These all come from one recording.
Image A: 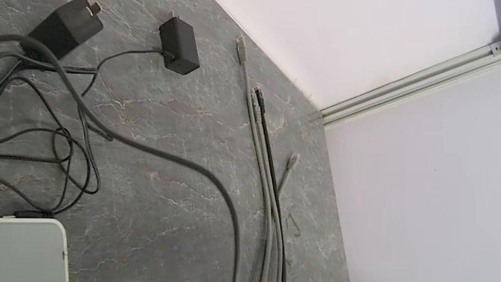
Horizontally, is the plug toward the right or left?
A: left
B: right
A
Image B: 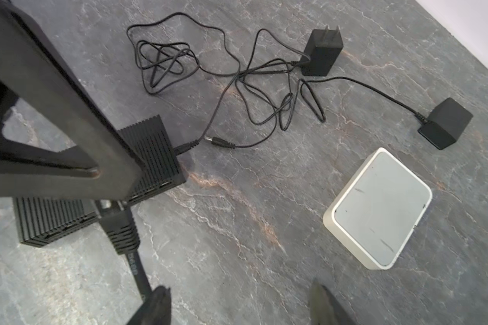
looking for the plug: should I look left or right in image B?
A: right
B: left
A
